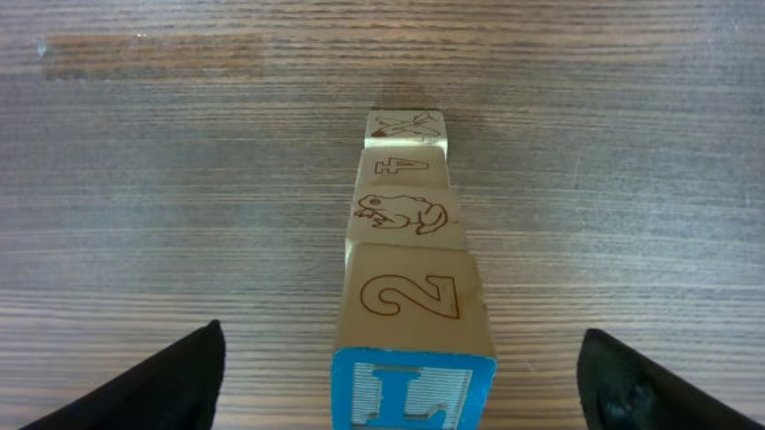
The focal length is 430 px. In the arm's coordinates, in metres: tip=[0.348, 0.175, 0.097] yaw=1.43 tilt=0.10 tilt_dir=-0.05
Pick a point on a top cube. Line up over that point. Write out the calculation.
Top cube: at (400, 128)
Where the gripper would land: (400, 348)
Error right in the image ~ 0.001 m
Error up in the image ~ 0.017 m
Image right, in the arm's axes = (cos(yaw), sin(yaw)) = (cos(1.43), sin(1.43)) = (0.140, 0.990)
Image up, in the arm's axes = (-sin(yaw), cos(yaw)) = (-0.990, 0.140)
Move = error right * image right + error up * image up = 0.001 * (0.140, 0.990) + 0.017 * (-0.990, 0.140) = (-0.017, 0.003) m
New position = tip + move = (0.348, 0.175) + (-0.017, 0.003) = (0.331, 0.178) m
Length of the move = sqrt((-0.017)**2 + 0.003**2) = 0.017 m
Lined up before the move (within 0.02 m)? 0.017 < 0.02, so yes
